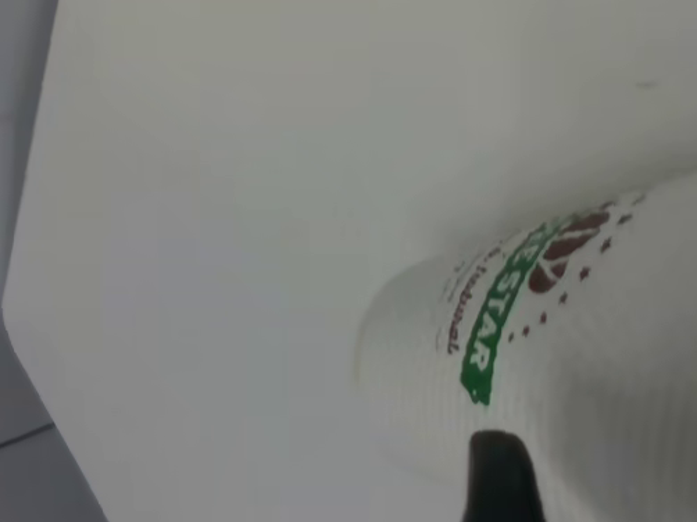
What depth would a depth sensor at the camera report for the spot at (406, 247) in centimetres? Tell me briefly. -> The spot at (406, 247) lies at roughly 28.6cm from the camera.
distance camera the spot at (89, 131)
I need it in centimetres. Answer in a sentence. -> As far as I can tell, the spot at (89, 131) is 42.3cm from the camera.
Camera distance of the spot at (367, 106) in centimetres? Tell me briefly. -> The spot at (367, 106) sits 28.2cm from the camera.
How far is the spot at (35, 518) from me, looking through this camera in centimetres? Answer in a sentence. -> The distance between the lens and the spot at (35, 518) is 66.2cm.
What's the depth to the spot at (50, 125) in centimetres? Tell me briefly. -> The spot at (50, 125) sits 45.5cm from the camera.
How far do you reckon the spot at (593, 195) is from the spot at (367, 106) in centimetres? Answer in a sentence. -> The Euclidean distance from the spot at (593, 195) to the spot at (367, 106) measures 8.7cm.
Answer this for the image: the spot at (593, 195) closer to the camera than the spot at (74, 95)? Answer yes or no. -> yes
